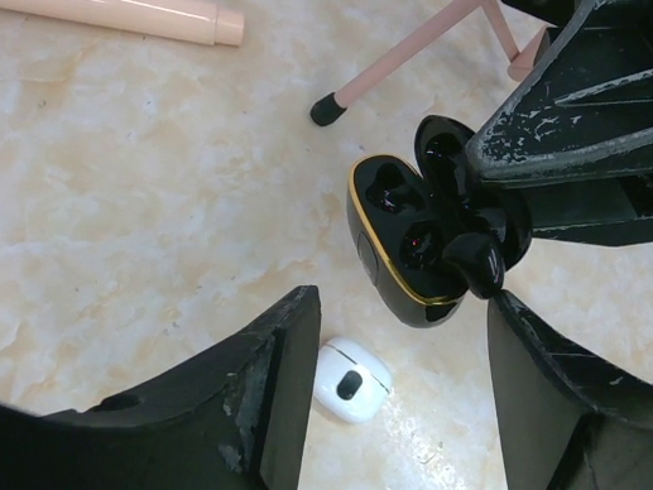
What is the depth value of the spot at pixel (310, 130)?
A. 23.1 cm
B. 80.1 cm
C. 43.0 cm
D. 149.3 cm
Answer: C
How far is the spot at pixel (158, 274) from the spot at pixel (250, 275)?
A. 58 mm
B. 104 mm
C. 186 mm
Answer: A
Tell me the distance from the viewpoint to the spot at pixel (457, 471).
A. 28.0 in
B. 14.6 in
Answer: B
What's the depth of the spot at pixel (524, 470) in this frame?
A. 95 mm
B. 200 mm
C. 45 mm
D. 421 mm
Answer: A
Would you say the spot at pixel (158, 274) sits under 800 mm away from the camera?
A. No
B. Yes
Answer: B
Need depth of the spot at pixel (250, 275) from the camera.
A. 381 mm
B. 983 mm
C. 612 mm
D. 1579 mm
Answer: A
